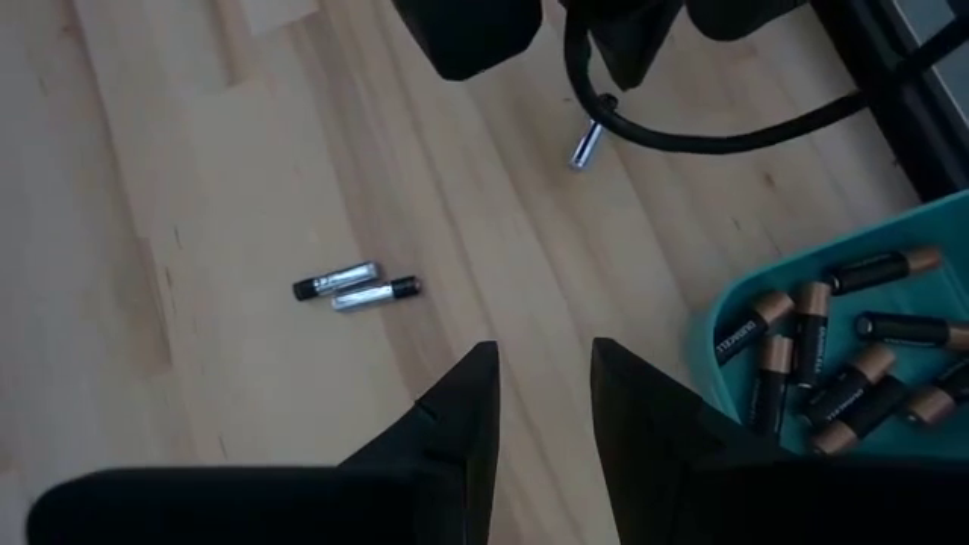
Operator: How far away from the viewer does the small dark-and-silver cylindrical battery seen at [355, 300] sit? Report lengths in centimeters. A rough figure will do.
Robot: 24 cm.
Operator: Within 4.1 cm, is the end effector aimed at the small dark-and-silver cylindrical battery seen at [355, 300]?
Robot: No.
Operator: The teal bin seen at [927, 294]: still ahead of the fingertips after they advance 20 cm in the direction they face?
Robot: No.
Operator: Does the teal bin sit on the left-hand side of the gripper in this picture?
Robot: No.
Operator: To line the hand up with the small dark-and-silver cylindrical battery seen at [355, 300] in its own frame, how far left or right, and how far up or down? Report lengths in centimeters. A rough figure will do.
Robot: 8 cm left and 4 cm down.
